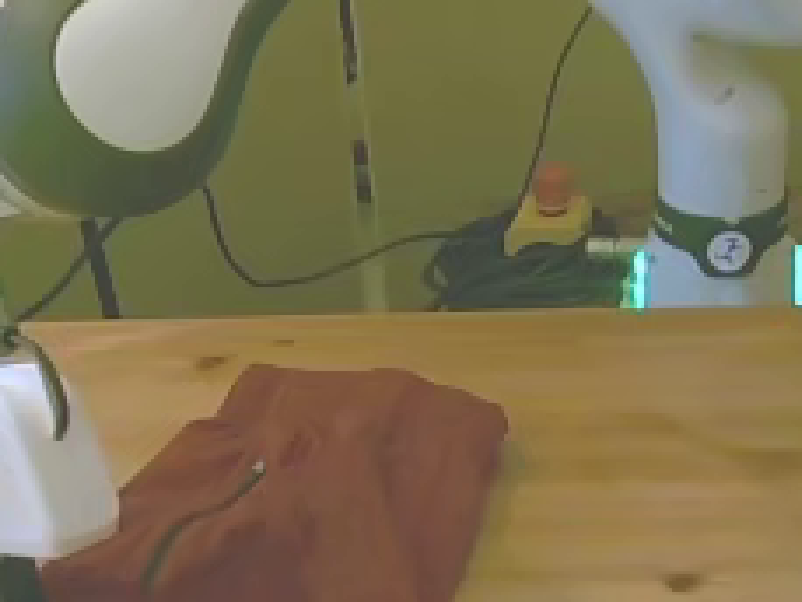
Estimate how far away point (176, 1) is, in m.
0.534
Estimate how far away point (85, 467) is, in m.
0.555
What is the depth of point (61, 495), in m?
0.546
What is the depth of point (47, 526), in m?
0.542
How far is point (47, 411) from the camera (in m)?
0.541
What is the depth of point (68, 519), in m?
0.548
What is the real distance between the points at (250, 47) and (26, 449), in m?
0.187
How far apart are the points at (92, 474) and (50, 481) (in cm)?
1.9
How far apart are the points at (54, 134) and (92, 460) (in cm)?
13.2
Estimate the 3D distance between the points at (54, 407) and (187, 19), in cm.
16.3
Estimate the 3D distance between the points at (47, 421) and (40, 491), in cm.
2.8
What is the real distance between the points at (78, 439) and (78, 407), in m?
0.013
